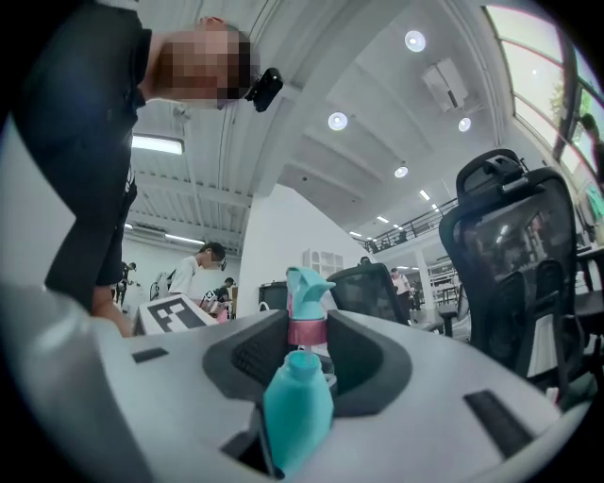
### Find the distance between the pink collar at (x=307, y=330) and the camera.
Approx. 10 centimeters.

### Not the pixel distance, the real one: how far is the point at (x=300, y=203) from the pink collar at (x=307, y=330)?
Approx. 374 centimeters.

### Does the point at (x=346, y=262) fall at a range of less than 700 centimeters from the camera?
Yes.

